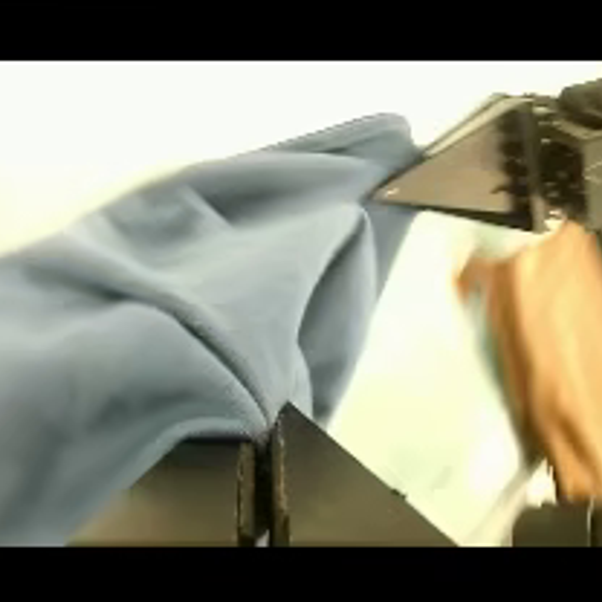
Is distance camera to pixel (435, 316) smaller than 100 centimeters? Yes or no? -> Yes.
What's the depth to pixel (114, 183)? Reply in plain English. -> From the lens, pixel (114, 183) is about 43.4 centimeters away.
Estimate depth: pixel (421, 421). Reply in plain English. -> From the viewpoint of this photo, pixel (421, 421) is 60.3 centimeters away.
At what distance from the camera does pixel (522, 493) appear? Reply in plain English. -> Relative to the camera, pixel (522, 493) sits at a depth of 68.1 centimeters.
Could you tell me how far apart pixel (114, 183) and pixel (470, 357) really are? Reply in plain English. -> The direct distance between pixel (114, 183) and pixel (470, 357) works out to 39.4 centimeters.
Need to know the nearer one: pixel (470, 357) or pixel (27, 224). Reply in plain English. -> Of pixel (470, 357) and pixel (27, 224), the shallower in depth is pixel (27, 224).
Distance from camera to pixel (400, 334): does it exceed 80 centimeters? Yes or no? -> No.
